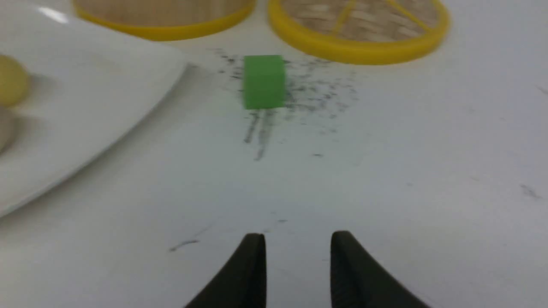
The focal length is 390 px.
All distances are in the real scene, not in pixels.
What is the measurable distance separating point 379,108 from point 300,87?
6.5 centimetres

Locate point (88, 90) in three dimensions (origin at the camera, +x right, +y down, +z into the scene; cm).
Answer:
(-14.6, -5.4, 30.4)

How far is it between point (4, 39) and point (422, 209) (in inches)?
14.87

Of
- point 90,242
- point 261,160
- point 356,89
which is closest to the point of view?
point 90,242

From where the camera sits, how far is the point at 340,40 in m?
0.337

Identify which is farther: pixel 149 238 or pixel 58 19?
pixel 58 19

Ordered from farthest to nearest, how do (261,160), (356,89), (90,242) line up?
(356,89) > (261,160) > (90,242)

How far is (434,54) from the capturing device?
352 mm

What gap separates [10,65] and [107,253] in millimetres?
172

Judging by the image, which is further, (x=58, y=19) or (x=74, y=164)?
(x=58, y=19)

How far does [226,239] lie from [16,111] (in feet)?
0.635

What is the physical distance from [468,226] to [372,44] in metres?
0.178

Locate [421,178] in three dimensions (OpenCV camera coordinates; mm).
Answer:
(95, 12, 254)

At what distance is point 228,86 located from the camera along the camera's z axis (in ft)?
1.035

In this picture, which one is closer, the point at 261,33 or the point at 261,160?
the point at 261,160

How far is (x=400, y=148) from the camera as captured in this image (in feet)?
0.891

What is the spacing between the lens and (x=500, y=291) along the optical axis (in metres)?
0.202

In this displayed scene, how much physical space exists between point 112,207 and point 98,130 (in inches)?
2.76

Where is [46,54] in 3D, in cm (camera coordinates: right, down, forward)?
(-19.8, -9.2, 33.5)

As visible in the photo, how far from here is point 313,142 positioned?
0.275 metres

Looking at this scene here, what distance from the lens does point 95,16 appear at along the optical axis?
14.04 inches

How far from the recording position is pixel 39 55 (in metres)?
0.333

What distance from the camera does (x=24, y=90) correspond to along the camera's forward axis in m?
0.295
